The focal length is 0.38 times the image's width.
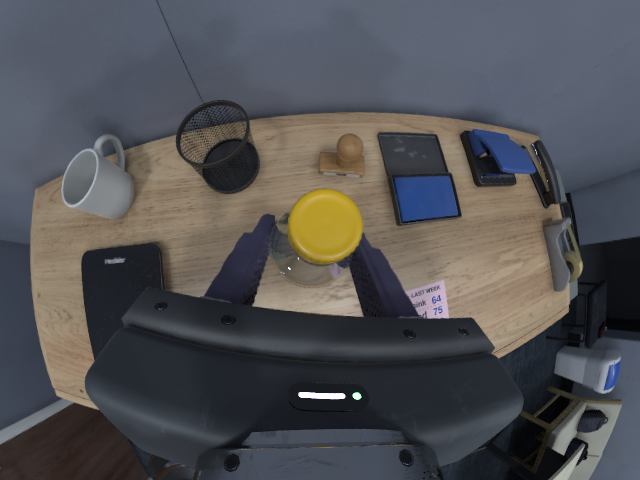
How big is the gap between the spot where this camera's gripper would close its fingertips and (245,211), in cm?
13.8

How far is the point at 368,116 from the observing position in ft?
1.133

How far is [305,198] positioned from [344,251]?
1.03 inches

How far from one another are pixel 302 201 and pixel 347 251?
27 mm

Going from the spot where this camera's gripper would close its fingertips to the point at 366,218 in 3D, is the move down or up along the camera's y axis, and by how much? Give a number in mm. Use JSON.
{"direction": "up", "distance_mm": 23}

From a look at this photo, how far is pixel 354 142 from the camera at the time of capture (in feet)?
0.832

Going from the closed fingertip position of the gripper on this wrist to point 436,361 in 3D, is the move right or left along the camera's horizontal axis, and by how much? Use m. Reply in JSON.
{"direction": "right", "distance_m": 0.044}

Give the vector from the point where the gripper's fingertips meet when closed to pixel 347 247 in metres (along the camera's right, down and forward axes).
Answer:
(0.019, 0.009, -0.112)

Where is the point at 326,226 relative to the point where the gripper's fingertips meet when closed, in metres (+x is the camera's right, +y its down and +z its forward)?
(0.011, 0.001, -0.112)

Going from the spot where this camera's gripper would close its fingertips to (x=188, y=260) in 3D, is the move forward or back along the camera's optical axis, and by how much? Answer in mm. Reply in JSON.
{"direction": "forward", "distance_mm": 84}

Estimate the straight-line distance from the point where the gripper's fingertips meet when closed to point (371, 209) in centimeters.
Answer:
14.6

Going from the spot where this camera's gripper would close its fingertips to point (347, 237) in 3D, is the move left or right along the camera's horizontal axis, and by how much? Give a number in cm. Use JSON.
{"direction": "right", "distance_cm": 1.9}

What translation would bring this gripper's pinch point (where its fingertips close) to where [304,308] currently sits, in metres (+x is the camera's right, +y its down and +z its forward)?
(-0.012, 0.093, 0.094)

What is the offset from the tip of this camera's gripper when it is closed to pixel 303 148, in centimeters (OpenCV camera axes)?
(-1.5, -12.2, 11.9)

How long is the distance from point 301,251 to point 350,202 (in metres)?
0.028

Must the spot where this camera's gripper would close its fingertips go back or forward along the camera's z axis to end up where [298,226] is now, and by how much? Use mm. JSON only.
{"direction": "back", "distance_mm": 113}

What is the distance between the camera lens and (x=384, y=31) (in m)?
0.186

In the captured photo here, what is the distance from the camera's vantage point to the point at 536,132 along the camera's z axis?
15.48 inches

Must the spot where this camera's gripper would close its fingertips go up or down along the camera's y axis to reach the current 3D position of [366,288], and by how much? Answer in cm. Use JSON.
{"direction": "down", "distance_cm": 3.3}

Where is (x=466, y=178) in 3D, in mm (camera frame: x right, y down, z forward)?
(247, -104, 353)
